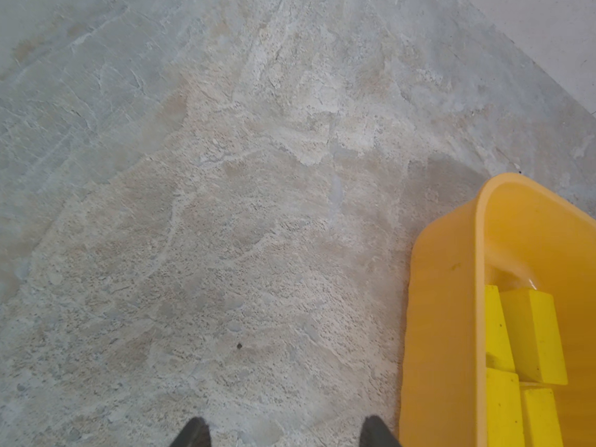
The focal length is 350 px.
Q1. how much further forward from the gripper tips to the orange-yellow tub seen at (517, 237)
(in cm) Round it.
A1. Roughly 16 centimeters ahead of the tips.

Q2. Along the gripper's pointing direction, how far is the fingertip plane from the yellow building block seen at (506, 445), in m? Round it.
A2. It's 0.07 meters.

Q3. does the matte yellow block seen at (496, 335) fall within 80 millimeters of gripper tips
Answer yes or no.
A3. No

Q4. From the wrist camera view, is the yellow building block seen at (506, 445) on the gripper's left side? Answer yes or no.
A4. No

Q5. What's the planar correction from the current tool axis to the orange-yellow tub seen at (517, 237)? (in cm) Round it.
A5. The in-plane displacement from the gripper axis to the orange-yellow tub seen at (517, 237) amounts to 17 centimeters to the right and 3 centimeters down.

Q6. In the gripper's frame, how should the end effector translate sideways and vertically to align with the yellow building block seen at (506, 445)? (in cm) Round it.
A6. Shift 13 centimeters to the right and 11 centimeters down.

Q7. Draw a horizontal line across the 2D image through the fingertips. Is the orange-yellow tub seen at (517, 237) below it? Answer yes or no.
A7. No.

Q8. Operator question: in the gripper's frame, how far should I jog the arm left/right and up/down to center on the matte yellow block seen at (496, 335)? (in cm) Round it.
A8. In the gripper frame, pointing the fingers straight at the matte yellow block seen at (496, 335) calls for a shift of 14 centimeters to the right and 8 centimeters down.

